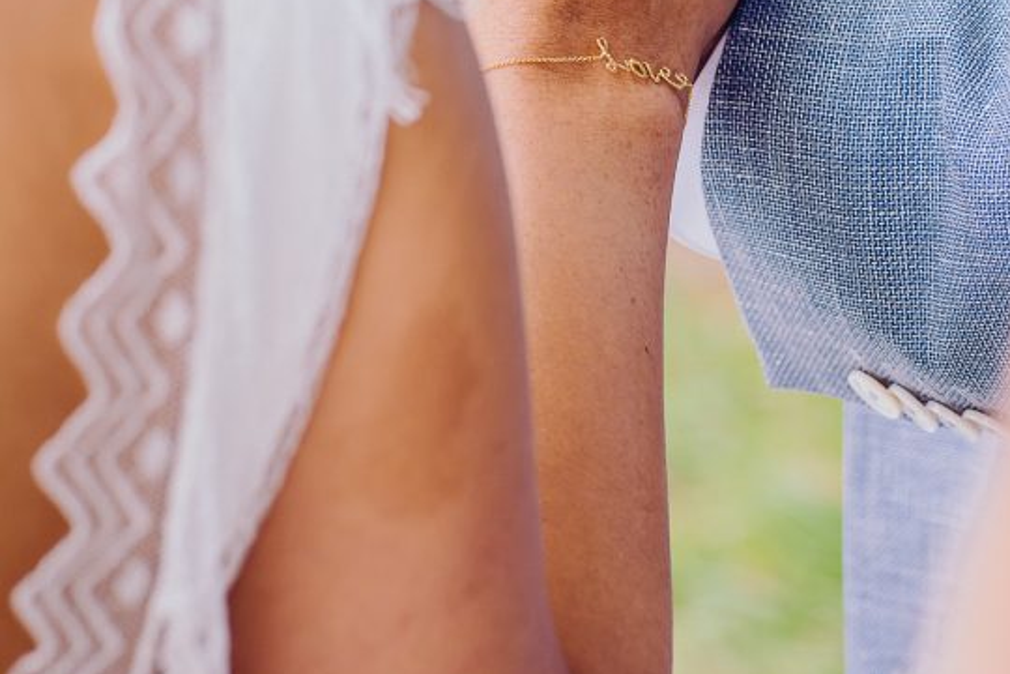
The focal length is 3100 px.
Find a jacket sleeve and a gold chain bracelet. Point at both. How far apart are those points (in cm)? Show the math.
Jacket sleeve: at (904, 137), depth ≈ 89.6 cm
Gold chain bracelet: at (608, 64), depth ≈ 83.3 cm
Difference in the image plane ≈ 8.8 cm
Depth difference = 89.6 − 83.3 = 6.3 cm
Straight-line distance = √(difference in the image plane² + depth difference²) = √(8.8² + 6.3²) = 10.8 cm
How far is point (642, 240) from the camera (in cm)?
78.7
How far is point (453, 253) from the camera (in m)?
0.669
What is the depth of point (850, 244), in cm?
91.4
